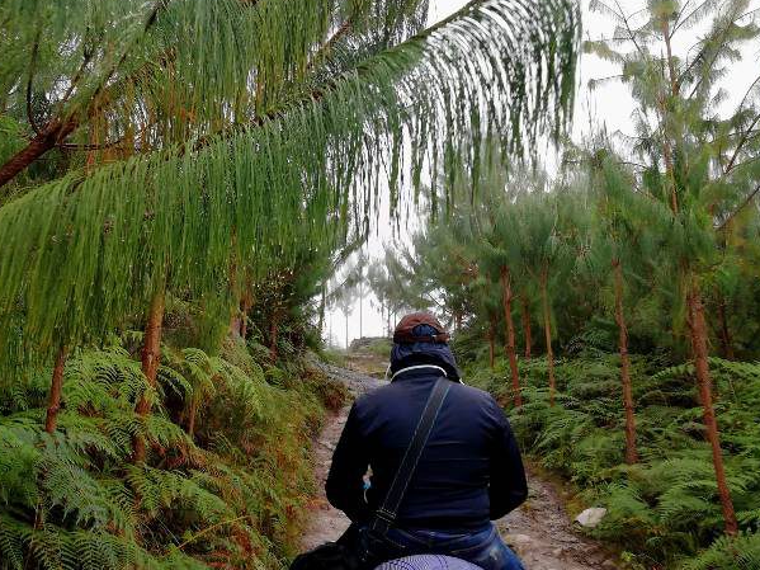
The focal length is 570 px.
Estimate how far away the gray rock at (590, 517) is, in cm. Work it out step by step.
Edges: (580, 526), (604, 507)
Actual span ≈ 33.0 cm
Apparent span = sqrt((604 - 580)^2 + (526 - 507)^2) = 31 px
Distance = focal length * actual span / apparent span = 570 * 33.0 / 31 = 606.8 cm
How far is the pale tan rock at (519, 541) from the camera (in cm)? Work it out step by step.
Edges: (505, 541), (531, 539)
Actual span ≈ 27.0 cm
Apparent span = sqrt((531 - 505)^2 + (541 - 539)^2) = 26 px
Distance = focal length * actual span / apparent span = 570 * 27.0 / 26 = 591.9 cm
